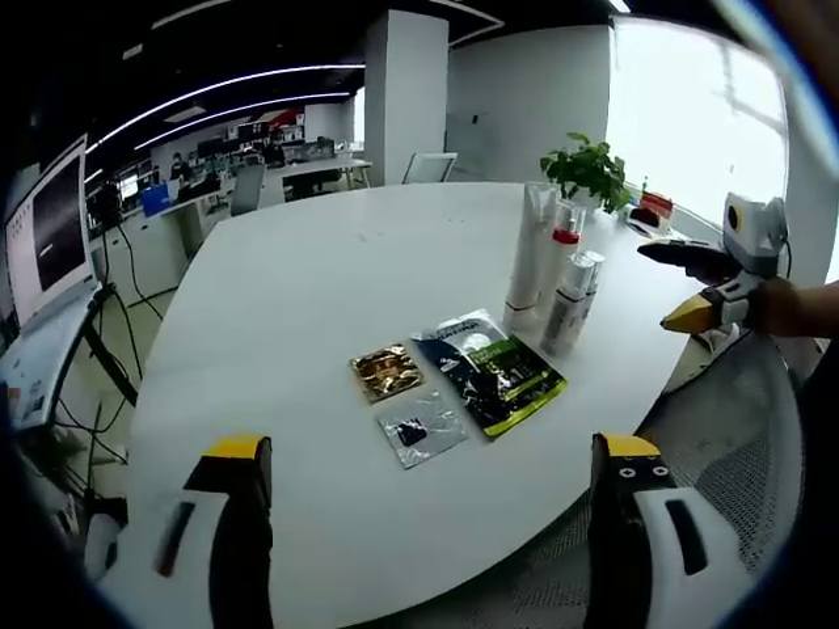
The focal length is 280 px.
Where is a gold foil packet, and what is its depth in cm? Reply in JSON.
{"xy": [386, 372], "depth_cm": 29.0}
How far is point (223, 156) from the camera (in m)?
3.355
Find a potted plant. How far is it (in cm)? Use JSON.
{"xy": [586, 169], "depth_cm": 80.3}
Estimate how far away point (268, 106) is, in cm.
369.4
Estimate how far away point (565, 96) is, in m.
1.848
